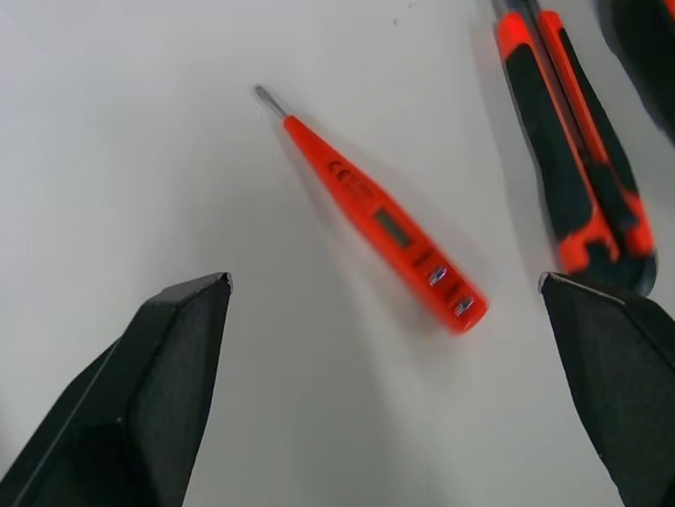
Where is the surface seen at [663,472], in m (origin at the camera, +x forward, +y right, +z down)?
(0.065, 0.047, 0.031)

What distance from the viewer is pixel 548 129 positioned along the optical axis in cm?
18.5

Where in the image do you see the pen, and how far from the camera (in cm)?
[380,224], 16.7 cm

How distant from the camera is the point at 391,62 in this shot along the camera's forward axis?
7.28 inches

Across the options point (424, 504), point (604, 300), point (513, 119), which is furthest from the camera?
point (513, 119)

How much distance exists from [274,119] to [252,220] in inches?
1.54

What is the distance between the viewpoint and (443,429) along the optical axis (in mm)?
160

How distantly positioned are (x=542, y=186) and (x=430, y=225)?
0.05m

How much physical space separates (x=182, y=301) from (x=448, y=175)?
12.8 cm

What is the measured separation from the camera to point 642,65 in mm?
200

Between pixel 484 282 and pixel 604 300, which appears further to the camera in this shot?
pixel 484 282

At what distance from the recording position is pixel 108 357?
2.67 inches

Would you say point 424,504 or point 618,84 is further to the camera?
point 618,84

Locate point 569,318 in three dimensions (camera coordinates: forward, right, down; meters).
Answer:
(0.091, 0.046, 0.013)

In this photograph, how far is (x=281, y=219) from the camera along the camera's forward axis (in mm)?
166

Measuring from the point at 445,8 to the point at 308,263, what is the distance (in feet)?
0.40

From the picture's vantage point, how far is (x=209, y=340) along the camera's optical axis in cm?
8.9

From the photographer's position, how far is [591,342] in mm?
83
